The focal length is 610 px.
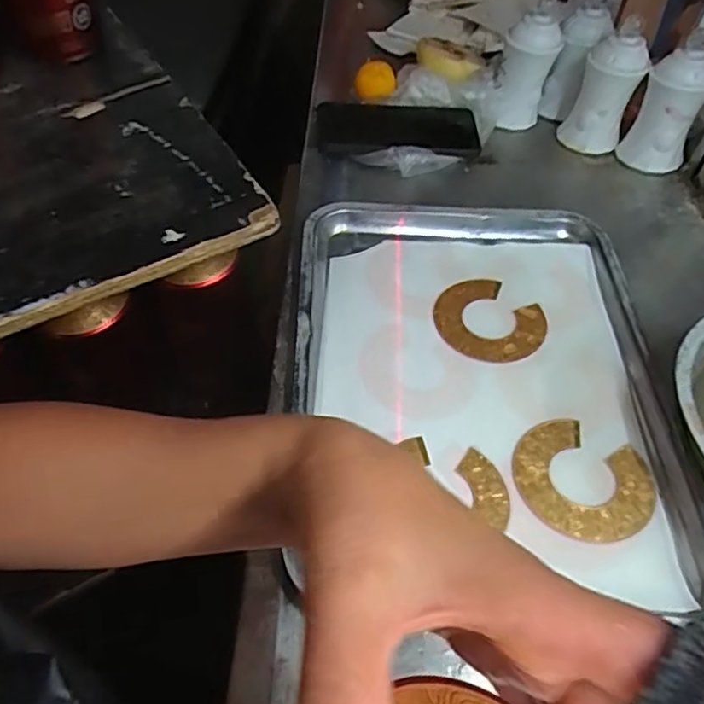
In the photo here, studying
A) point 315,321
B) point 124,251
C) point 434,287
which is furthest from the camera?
point 434,287

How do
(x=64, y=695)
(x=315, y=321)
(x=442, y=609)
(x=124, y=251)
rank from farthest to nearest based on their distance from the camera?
(x=315, y=321) → (x=124, y=251) → (x=64, y=695) → (x=442, y=609)

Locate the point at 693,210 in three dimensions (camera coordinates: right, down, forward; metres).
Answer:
(0.311, -0.131, 0.602)

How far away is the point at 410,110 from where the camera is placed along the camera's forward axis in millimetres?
662

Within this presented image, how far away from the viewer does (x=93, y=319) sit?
43.1 cm

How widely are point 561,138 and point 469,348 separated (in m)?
0.311

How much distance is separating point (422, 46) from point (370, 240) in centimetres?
29.7

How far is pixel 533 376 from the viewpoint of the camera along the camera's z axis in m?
0.464

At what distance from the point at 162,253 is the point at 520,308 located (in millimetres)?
283

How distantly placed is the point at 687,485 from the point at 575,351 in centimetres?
11.7

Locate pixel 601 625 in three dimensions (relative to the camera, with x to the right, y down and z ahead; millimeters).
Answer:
(62, 69, 163)

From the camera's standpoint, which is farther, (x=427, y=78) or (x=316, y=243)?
(x=427, y=78)

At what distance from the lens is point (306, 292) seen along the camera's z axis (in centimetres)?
47.6

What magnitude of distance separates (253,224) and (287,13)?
89.5 centimetres

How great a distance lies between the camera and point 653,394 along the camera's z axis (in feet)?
1.477

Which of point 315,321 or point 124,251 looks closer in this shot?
point 124,251

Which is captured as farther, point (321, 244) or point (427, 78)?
point (427, 78)

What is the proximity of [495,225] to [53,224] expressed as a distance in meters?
0.368

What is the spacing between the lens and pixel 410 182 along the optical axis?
1.977ft

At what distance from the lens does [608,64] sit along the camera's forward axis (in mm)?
599

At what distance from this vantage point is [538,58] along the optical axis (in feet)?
2.069

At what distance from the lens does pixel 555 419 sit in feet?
1.450

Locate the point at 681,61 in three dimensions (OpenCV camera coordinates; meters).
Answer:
(0.292, -0.261, 0.584)
